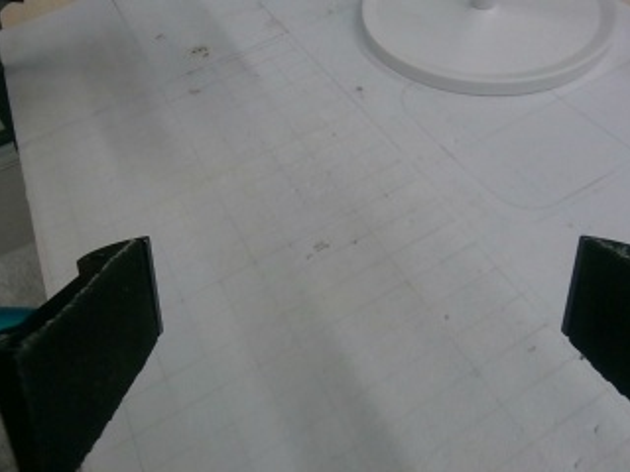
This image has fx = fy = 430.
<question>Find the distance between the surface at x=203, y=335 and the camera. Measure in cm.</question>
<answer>24.1 cm</answer>
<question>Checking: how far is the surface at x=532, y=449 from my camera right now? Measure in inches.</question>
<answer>7.7 in</answer>
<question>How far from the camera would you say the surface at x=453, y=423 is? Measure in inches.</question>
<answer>8.0 in</answer>
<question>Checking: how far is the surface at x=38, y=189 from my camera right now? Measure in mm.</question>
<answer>314 mm</answer>
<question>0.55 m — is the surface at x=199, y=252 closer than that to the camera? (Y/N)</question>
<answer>Y</answer>
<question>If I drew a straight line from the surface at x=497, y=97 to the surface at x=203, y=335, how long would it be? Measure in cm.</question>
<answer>26.6 cm</answer>
